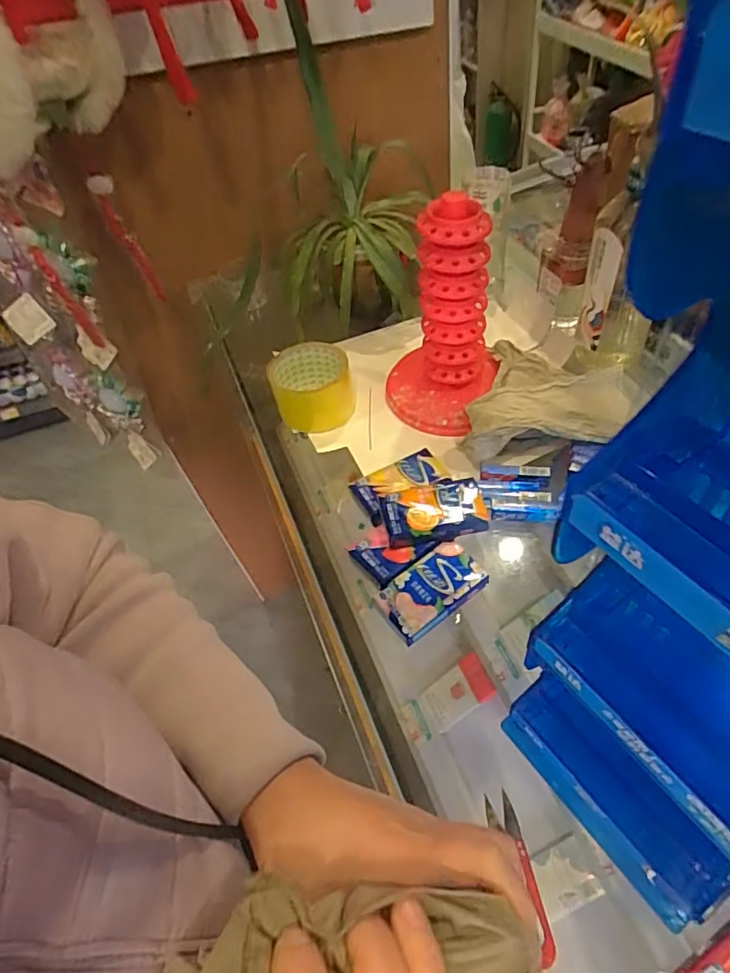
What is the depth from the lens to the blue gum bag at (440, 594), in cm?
47.1
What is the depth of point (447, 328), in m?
0.50
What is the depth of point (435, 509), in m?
0.49
